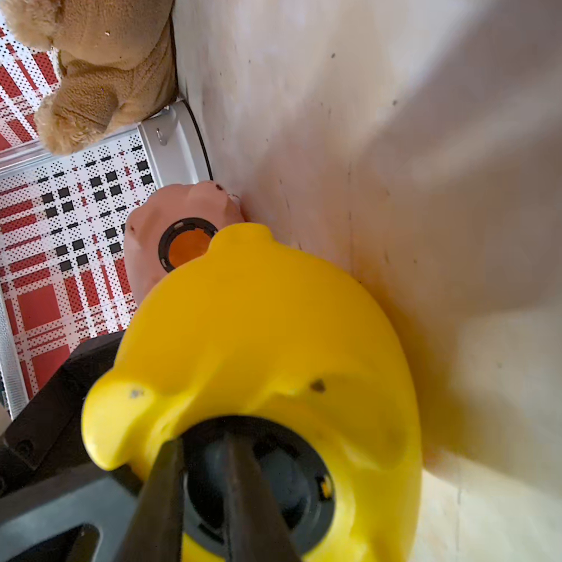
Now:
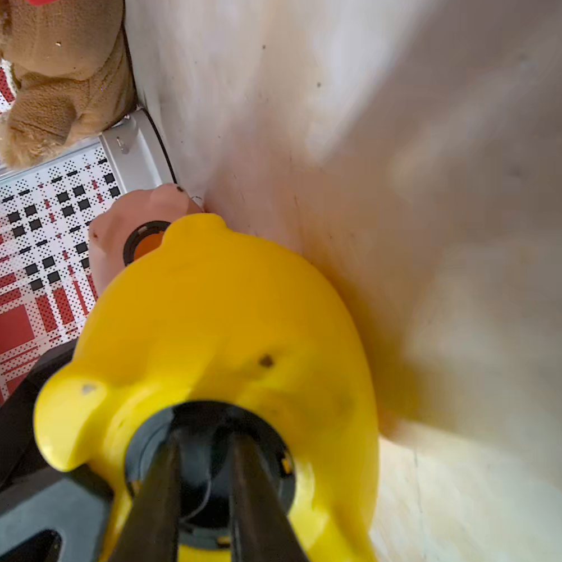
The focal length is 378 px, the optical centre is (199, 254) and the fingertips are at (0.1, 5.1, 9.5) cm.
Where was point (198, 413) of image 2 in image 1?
[240, 427]
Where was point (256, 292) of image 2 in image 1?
[308, 313]
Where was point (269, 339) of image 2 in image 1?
[320, 365]
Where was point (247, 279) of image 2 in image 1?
[299, 299]
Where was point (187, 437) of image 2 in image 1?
[227, 449]
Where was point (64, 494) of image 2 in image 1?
[106, 492]
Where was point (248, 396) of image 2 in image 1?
[294, 417]
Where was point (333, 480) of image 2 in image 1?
[375, 511]
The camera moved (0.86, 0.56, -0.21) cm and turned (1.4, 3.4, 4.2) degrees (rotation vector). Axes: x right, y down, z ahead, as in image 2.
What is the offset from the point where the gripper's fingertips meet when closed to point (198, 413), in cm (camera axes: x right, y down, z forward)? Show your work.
Match in image 1: (240, 427)
Lens distortion: small
Corrected for the turn = (240, 427) rotated by (-1.4, -3.4, -4.2) degrees = (231, 435)
Shift in x = 231 − 198 = 33 px
Pixels from centre = 231 − 199 = 32 px
Depth = (focal length × move right − pixels from centre × move ahead) / shift = (378 × 0.86 − 32 × (-0.21)) / 33 = (325.08 − (-6.72)) / 33 = 331.8 / 33 = 10.1 cm
Right of the camera ≈ 0.0 cm
Down from the camera ≈ 4.0 cm
From the fingertips = (right, down, depth) − fingertips = (0.0, 4.0, 10.1) − (0.1, 5.1, 9.5) = (-0.1, -1.1, 0.6) cm
Between the fingers? maybe
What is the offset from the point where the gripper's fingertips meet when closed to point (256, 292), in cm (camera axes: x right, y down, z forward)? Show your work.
Match in image 1: (308, 313)
Lens distortion: small
Corrected for the turn = (308, 313) rotated by (-1.4, -3.4, -4.2) degrees = (289, 314)
Shift in x = 289 − 256 = 33 px
Pixels from centre = 289 − 199 = 90 px
Depth = (focal length × move right − pixels from centre × move ahead) / shift = (378 × 0.86 − 90 × (-0.21)) / 33 = (325.08 − (-18.9)) / 33 = 343.98 / 33 = 10.4 cm
Right of the camera = (x − centre x) × depth / focal length = (256 − 199) × 10.4 / 378 = 1.6 cm
Down from the camera = (y − centre y) × depth / focal length = (292 − 254) × 10.4 / 378 = 1.0 cm
From the fingertips = (right, down, depth) − fingertips = (1.6, 1.0, 10.4) − (0.1, 5.1, 9.5) = (1.5, -4.1, 0.9) cm
Between the fingers? no
